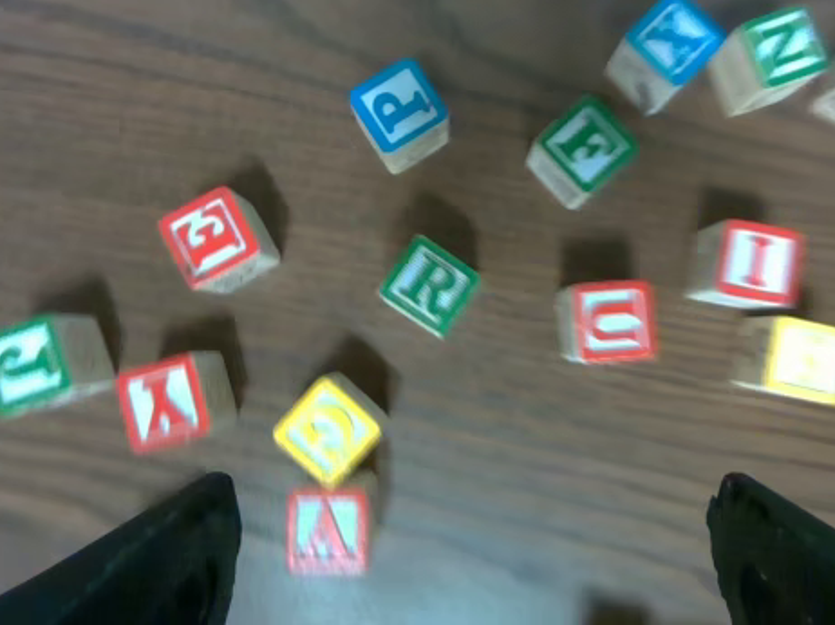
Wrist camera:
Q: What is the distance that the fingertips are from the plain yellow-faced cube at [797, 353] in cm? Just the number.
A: 18.6
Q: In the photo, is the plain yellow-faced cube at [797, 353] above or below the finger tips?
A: Above
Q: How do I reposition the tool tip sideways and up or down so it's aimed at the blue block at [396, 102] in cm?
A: left 2.8, up 4.1
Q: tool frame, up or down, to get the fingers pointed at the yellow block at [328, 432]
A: down
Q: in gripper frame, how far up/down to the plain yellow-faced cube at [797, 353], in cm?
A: down 4.7
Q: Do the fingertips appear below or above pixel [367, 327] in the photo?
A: Below
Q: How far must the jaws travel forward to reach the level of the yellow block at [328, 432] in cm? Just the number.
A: 10.4
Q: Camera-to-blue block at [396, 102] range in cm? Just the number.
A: 22.7
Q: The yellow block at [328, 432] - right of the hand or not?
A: No
